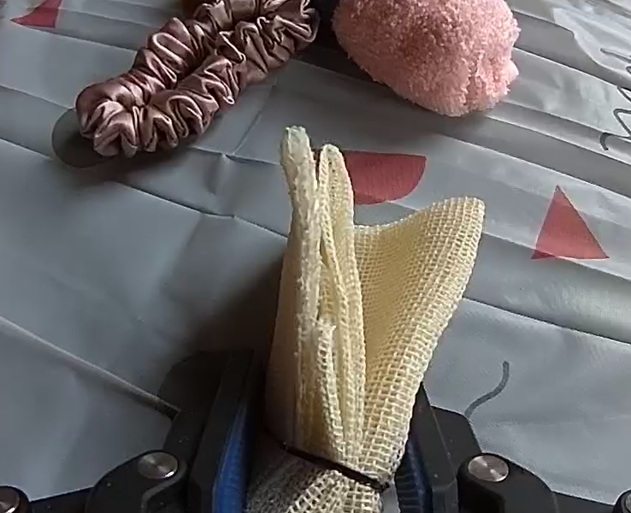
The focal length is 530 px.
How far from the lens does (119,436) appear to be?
0.385 feet

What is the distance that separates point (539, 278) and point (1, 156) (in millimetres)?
178

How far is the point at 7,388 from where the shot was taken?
0.120m

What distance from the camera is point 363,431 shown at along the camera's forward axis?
0.092 meters

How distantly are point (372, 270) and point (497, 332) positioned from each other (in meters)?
0.043

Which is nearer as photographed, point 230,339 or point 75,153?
point 230,339

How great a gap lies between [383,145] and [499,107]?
0.047m

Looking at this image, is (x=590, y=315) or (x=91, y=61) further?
(x=91, y=61)

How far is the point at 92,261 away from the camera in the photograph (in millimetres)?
140

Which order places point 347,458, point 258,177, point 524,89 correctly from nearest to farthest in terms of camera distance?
point 347,458, point 258,177, point 524,89

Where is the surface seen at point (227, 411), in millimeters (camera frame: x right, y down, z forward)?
(-16, 29, 94)

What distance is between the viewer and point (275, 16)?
6.21 inches

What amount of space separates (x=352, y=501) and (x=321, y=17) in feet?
0.491

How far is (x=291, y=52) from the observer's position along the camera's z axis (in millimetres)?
180

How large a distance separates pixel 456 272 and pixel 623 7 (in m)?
0.199

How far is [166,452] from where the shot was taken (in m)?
0.084

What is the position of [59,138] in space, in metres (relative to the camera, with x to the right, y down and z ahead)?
(-0.087, -0.039, 0.160)

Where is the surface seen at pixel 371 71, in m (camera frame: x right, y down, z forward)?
(0.019, -0.061, 0.165)

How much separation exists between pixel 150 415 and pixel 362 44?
0.417 feet

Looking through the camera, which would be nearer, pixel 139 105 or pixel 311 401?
pixel 311 401

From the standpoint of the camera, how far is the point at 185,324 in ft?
0.433

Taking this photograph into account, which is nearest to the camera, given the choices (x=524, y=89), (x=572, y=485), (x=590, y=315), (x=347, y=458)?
(x=347, y=458)

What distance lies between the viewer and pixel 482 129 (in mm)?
165
